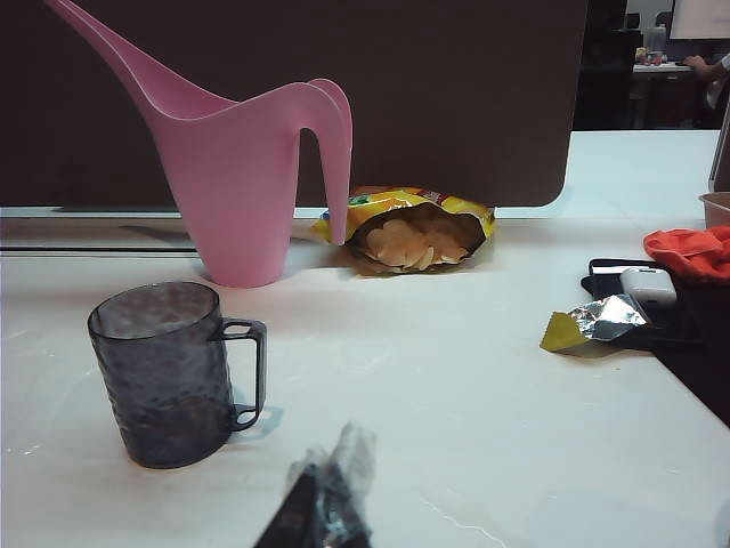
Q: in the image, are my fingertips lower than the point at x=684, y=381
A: Yes
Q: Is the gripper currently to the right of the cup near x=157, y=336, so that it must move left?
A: Yes
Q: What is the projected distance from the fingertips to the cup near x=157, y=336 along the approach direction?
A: Roughly 16.7cm
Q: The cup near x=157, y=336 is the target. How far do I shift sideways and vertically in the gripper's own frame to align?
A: 11.5cm left; 10.3cm down
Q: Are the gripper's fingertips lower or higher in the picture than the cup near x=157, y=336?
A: Lower
